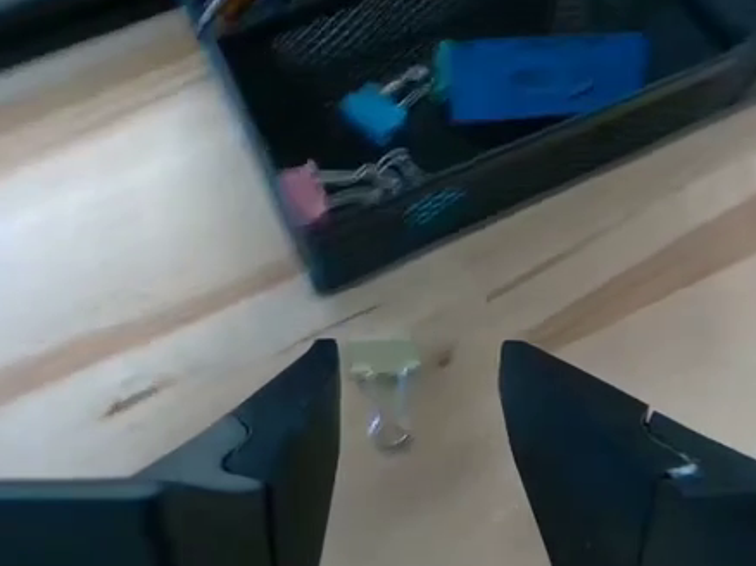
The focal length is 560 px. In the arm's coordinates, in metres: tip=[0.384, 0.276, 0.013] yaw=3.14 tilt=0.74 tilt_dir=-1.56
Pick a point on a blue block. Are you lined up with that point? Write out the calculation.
Blue block: pixel (541, 75)
Where the gripper would land if it went straight down: (425, 391)
Gap right in the image ≈ 0.032 m
Gap up in the image ≈ 0.077 m
Image right, in the arm's axes = (cos(yaw), sin(yaw)) = (cos(3.14), sin(3.14)) = (-1.000, 0.002)
Image up, in the arm's axes = (-sin(yaw), cos(yaw)) = (-0.002, -1.000)
Move = gap right × image right + gap up × image up = 0.032 × (-1.000, 0.002) + 0.077 × (-0.002, -1.000) = (-0.032, -0.077) m
Target = tip + move = (0.384, 0.276) + (-0.032, -0.077) = (0.352, 0.199) m
Distance to move = √((-0.032)² + (-0.077)²) = 0.083 m
Lined up (within 0.02 m)? 0.083 ≥ 0.02, so no
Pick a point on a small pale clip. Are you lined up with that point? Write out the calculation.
Small pale clip: pixel (385, 387)
Where the gripper would land if it went straight down: (425, 391)
Gap right in the image ≈ -0.009 m
Gap up in the image ≈ 0.001 m
Image right, in the arm's axes = (cos(yaw), sin(yaw)) = (cos(3.14), sin(3.14)) = (-1.000, 0.002)
Image up, in the arm's axes = (-sin(yaw), cos(yaw)) = (-0.002, -1.000)
Move = gap right × image right + gap up × image up = -0.009 × (-1.000, 0.002) + 0.001 × (-0.002, -1.000) = (0.009, -0.001) m
Target = tip + move = (0.384, 0.276) + (0.009, -0.001) = (0.393, 0.275) m
Distance to move = √(0.009² + (-0.001)²) = 0.009 m
Lined up (within 0.02 m)? 0.009 < 0.02, so yes
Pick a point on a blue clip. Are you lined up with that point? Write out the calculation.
Blue clip: pixel (380, 111)
Where the gripper would land if it went straight down: (425, 391)
Gap right in the image ≈ -0.010 m
Gap up in the image ≈ 0.073 m
Image right, in the arm's axes = (cos(yaw), sin(yaw)) = (cos(3.14), sin(3.14)) = (-1.000, 0.002)
Image up, in the arm's axes = (-sin(yaw), cos(yaw)) = (-0.002, -1.000)
Move = gap right × image right + gap up × image up = -0.010 × (-1.000, 0.002) + 0.073 × (-0.002, -1.000) = (0.010, -0.073) m
Target = tip + move = (0.384, 0.276) + (0.010, -0.073) = (0.394, 0.203) m
Distance to move = √(0.010² + (-0.073)²) = 0.074 m
Lined up (within 0.02 m)? 0.074 ≥ 0.02, so no
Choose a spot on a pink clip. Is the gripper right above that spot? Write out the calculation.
Pink clip: pixel (316, 190)
Where the gripper would land if it went straight down: (425, 391)
Gap right in the image ≈ -0.026 m
Gap up in the image ≈ 0.050 m
Image right, in the arm's axes = (cos(yaw), sin(yaw)) = (cos(3.14), sin(3.14)) = (-1.000, 0.002)
Image up, in the arm's axes = (-sin(yaw), cos(yaw)) = (-0.002, -1.000)
Move = gap right × image right + gap up × image up = -0.026 × (-1.000, 0.002) + 0.050 × (-0.002, -1.000) = (0.026, -0.050) m
Target = tip + move = (0.384, 0.276) + (0.026, -0.050) = (0.410, 0.226) m
Distance to move = √(0.026² + (-0.050)²) = 0.056 m
Lined up (within 0.02 m)? 0.056 ≥ 0.02, so no
